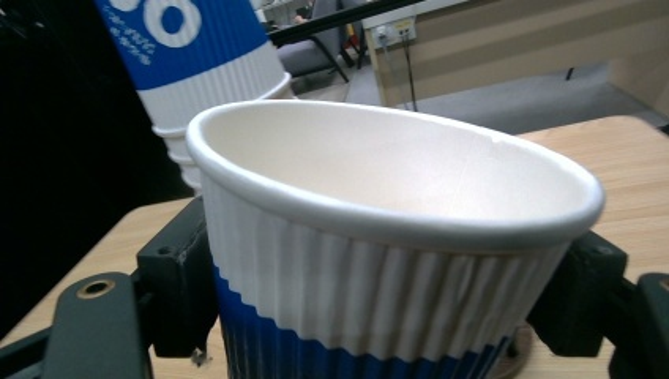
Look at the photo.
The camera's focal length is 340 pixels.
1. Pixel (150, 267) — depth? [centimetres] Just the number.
6.7
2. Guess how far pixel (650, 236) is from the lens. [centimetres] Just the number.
28.6
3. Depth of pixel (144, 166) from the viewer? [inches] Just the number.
54.7
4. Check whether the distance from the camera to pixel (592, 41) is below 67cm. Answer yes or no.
no
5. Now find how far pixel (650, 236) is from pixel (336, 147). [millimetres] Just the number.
321
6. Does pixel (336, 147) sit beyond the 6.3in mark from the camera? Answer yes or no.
no
